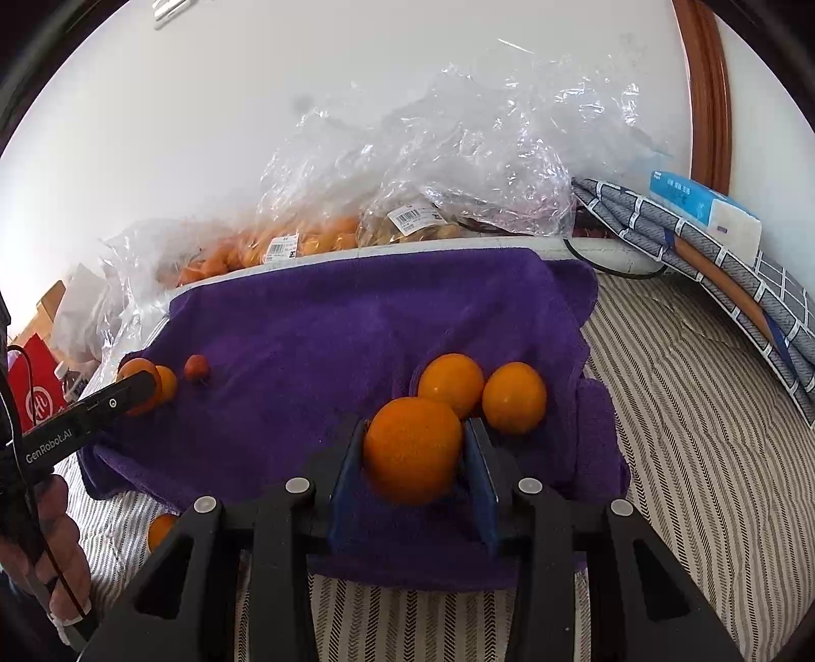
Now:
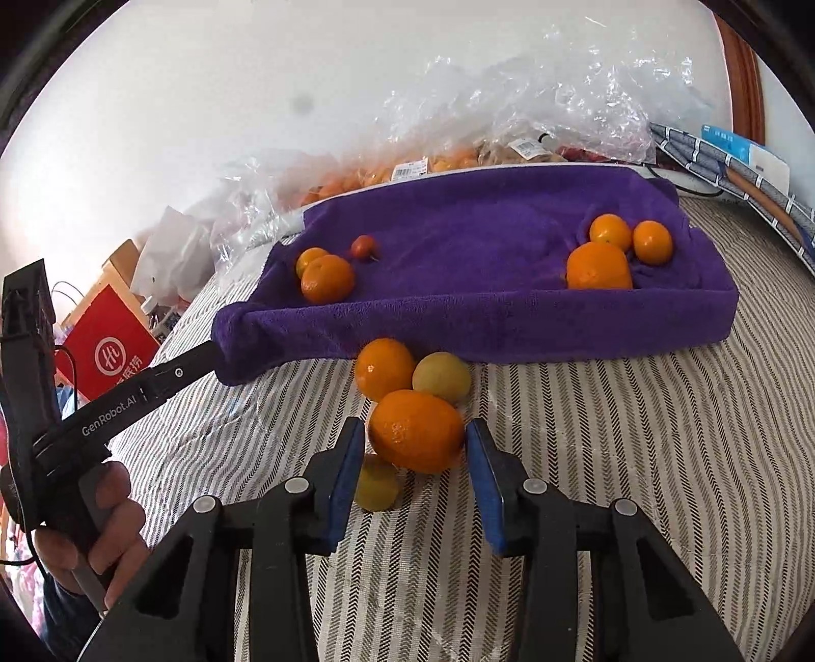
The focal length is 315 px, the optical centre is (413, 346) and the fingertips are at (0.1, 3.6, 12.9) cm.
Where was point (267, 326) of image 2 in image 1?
[106, 462]
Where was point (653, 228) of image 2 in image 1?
[518, 380]
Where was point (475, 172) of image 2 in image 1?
[330, 263]
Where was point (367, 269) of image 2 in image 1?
[197, 395]
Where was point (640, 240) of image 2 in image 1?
[492, 398]
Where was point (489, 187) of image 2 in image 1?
[344, 283]
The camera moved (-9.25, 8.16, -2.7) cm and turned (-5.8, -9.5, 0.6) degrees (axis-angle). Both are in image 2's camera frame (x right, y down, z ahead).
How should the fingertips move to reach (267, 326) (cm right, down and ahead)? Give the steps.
In image 1: (106, 462)
Lens distortion: too large to triangulate
Estimated depth ≈ 19.5 cm
Right of the camera ≈ -9.8 cm
Down from the camera ≈ -1.4 cm
From the fingertips = (right, down, depth) - fingertips = (-9.8, -1.4, 19.5) - (0.1, 3.6, 12.9) = (-9.9, -5.0, 6.6) cm
If I closed now, would that point be between the fingertips? no
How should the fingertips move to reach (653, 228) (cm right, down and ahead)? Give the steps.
In image 1: (518, 380)
Lens distortion: too large to triangulate
Estimated depth ≈ 15.5 cm
Right of the camera ≈ 16.2 cm
Down from the camera ≈ -7.9 cm
From the fingertips = (right, down, depth) - fingertips = (16.2, -7.9, 15.5) - (0.1, 3.6, 12.9) = (16.1, -11.5, 2.6) cm
If I closed now, would that point be between the fingertips? no
